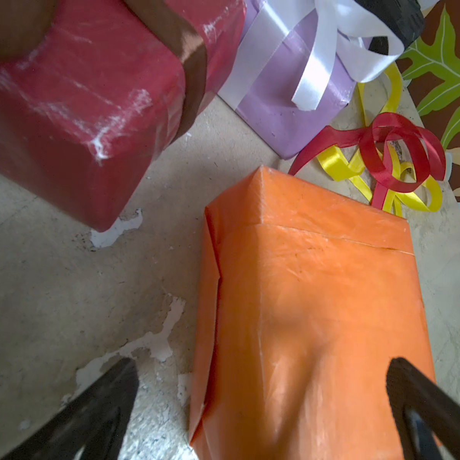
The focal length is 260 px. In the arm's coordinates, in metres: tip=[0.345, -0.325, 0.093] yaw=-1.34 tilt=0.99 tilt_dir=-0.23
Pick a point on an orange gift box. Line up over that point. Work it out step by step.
Orange gift box: pixel (311, 319)
Going straight down, the gripper lands at: (266, 373)
Offset right in the image ≈ 0.023 m
Offset up in the image ≈ 0.018 m
Image right, in the arm's axes = (cos(yaw), sin(yaw)) = (cos(-1.34), sin(-1.34)) = (0.229, -0.973)
Image up, in the arm's axes = (-sin(yaw), cos(yaw)) = (0.973, 0.229)
Move = offset right × image right + offset up × image up = 0.023 × (0.229, -0.973) + 0.018 × (0.973, 0.229) = (0.023, -0.018) m
Goal = tip + move = (0.345, -0.325) + (0.023, -0.018) = (0.368, -0.343) m
Length of the move = √(0.023² + (-0.018)²) = 0.029 m
Lined up before the move (within 0.02 m)? 0.029 ≥ 0.02, so no
